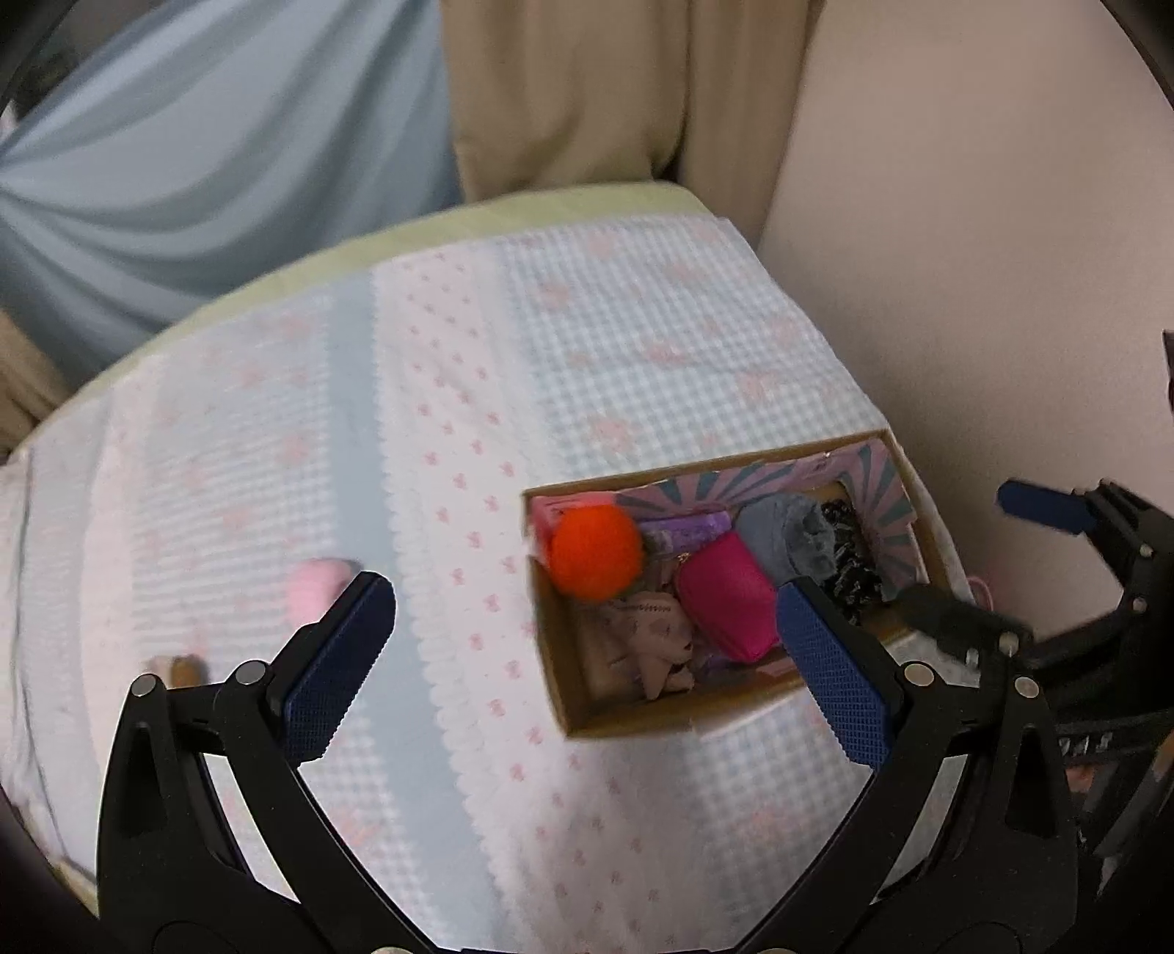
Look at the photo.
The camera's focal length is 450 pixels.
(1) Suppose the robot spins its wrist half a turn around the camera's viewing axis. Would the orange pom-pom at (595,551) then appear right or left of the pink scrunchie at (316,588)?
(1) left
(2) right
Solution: 1
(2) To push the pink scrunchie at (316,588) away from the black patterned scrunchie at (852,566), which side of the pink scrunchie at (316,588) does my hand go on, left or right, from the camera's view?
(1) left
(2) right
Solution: 2
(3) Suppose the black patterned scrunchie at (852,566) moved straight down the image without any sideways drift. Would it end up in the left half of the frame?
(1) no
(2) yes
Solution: 1
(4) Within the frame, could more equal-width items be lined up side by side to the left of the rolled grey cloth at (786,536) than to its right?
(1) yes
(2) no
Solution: 1
